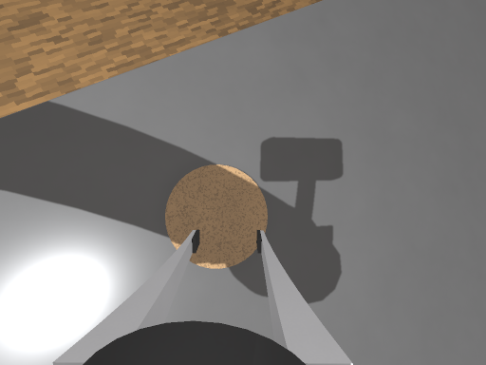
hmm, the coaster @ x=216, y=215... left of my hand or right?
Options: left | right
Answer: left
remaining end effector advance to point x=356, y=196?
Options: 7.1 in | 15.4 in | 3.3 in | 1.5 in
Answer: 3.3 in
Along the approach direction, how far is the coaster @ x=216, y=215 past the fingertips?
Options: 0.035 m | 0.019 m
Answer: 0.035 m
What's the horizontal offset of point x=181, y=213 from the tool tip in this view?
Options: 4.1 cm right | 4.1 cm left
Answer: 4.1 cm left
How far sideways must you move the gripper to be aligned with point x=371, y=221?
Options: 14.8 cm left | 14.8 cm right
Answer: 14.8 cm right
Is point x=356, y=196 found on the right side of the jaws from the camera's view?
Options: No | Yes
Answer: Yes
